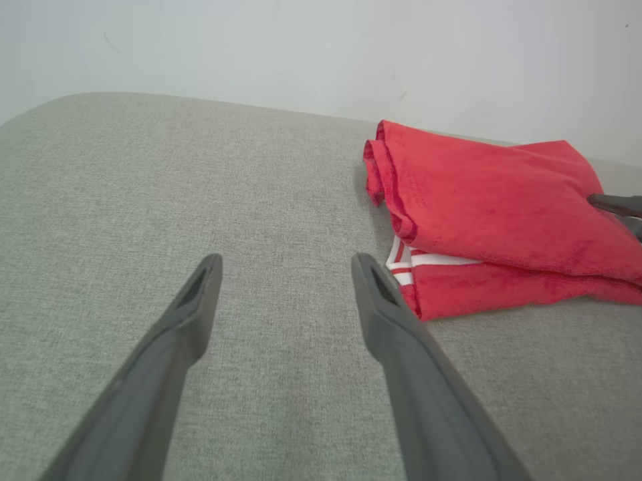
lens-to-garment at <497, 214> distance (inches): 8.8
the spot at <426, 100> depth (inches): 25.2
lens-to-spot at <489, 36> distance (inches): 22.9
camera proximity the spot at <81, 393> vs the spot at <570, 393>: spot at <81, 393>
